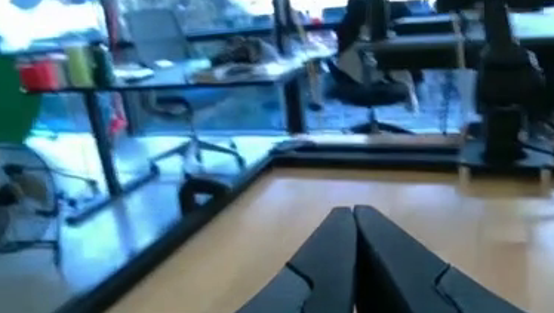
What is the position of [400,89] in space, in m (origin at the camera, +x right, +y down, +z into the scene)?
(0.765, -0.411, 2.907)

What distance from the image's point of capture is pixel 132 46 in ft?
11.93

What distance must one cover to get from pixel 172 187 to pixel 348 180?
9.192 feet

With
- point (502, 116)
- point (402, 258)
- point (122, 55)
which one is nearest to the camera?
point (402, 258)

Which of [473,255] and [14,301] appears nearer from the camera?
[473,255]

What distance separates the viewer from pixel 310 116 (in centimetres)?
268.5

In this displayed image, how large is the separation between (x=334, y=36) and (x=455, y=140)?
265.3cm

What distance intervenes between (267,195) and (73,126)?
3.63 metres

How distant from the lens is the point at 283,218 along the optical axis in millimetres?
634

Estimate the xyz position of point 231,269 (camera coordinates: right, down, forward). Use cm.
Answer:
(-4.9, 12.3, 53.6)

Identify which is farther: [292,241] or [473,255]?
[292,241]

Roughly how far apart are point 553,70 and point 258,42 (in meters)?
1.76

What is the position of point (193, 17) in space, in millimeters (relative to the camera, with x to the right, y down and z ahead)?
(-619, -1040, 3605)

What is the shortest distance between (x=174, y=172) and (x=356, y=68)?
5.190 ft

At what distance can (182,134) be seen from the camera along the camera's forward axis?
12.639ft

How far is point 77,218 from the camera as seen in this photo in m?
3.08

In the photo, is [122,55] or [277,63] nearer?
[277,63]

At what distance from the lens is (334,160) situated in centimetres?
77.7

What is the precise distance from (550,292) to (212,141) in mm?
3423

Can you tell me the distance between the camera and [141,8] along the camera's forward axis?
3.70 m

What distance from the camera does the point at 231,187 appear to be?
2.323ft

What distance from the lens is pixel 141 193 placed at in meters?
3.34

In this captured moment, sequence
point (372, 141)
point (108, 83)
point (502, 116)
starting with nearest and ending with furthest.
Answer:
1. point (502, 116)
2. point (372, 141)
3. point (108, 83)
